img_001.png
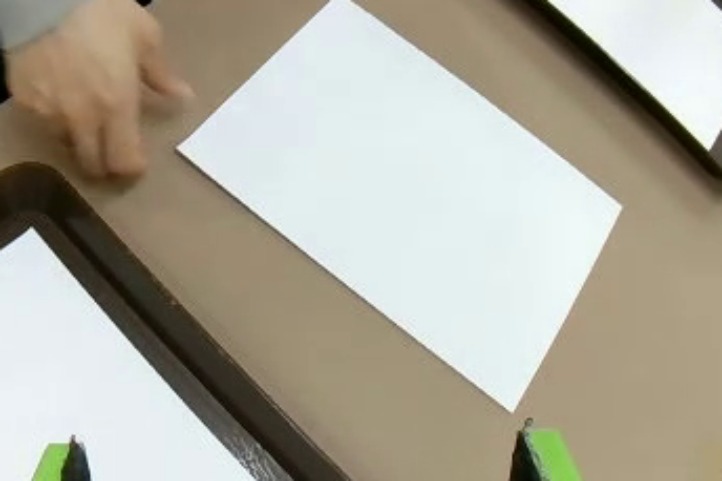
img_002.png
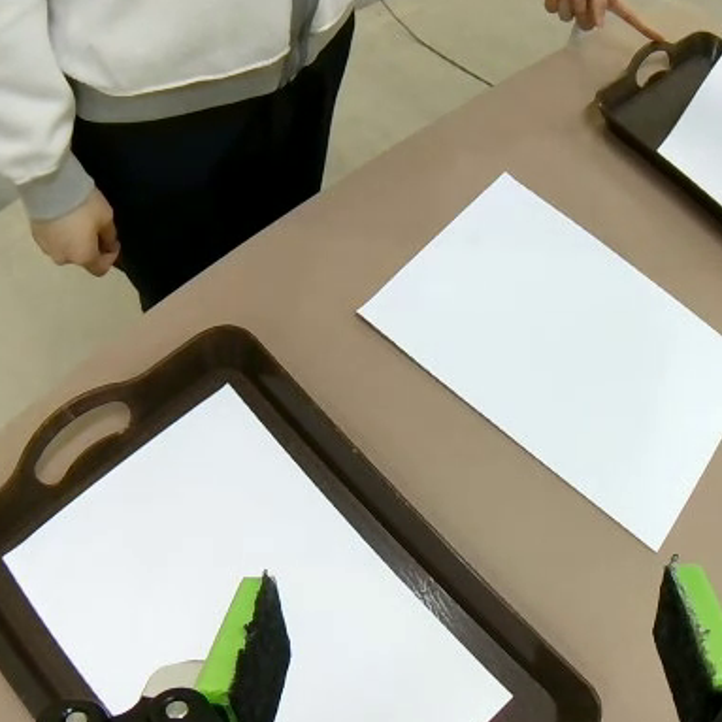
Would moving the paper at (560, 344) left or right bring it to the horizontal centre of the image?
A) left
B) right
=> A) left
